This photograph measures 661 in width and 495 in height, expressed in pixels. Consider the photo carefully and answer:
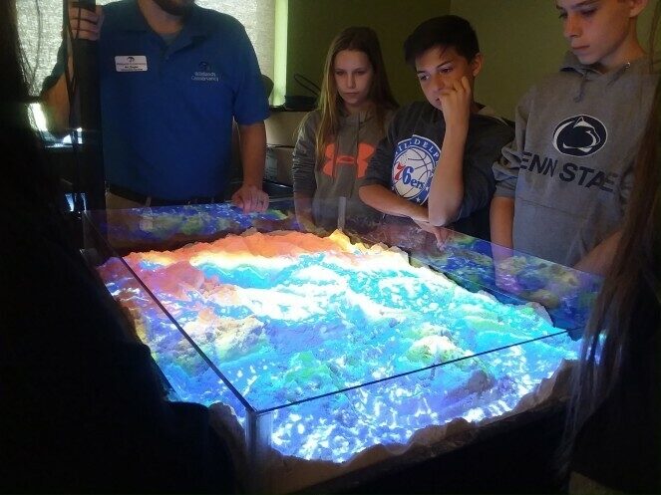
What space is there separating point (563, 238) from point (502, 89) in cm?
252

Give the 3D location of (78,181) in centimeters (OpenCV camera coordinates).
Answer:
(-61, -16, 132)

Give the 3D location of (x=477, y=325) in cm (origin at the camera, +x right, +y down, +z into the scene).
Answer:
(28, 15, 103)

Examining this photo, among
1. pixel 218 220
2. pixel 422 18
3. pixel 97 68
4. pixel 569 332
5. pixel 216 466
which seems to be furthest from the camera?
pixel 422 18

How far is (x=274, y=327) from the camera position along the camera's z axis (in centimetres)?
98

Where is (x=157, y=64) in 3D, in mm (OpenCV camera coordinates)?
(-496, -524, 1545)

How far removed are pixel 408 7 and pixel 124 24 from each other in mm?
2670

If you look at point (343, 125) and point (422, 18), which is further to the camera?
point (422, 18)

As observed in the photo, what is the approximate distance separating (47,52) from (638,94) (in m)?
1.25

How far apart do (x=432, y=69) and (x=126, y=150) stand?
3.03 feet

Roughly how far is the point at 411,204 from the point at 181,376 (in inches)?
36.6

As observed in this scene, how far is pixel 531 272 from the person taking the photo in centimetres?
117

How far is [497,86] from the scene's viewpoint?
3.50 m

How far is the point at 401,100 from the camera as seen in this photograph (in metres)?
3.87

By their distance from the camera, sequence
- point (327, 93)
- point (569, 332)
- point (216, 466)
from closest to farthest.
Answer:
point (216, 466)
point (569, 332)
point (327, 93)

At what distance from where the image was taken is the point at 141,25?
153cm

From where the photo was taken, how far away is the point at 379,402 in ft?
2.16

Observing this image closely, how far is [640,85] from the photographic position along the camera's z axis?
1103mm

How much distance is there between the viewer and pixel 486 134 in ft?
4.90

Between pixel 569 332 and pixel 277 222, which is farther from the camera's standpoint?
pixel 277 222

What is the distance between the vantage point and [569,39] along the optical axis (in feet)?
3.91

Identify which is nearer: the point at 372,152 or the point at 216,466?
the point at 216,466

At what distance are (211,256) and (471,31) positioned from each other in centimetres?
95
